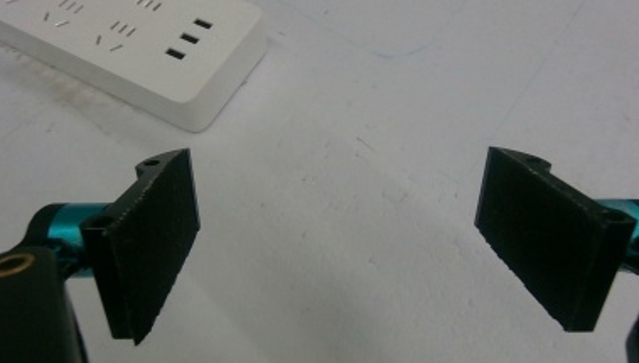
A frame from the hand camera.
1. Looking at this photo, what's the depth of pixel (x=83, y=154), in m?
Close to 0.214 m.
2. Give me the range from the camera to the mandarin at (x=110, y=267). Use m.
I can't spot any mandarin.
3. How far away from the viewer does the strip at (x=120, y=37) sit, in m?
Around 0.217 m.
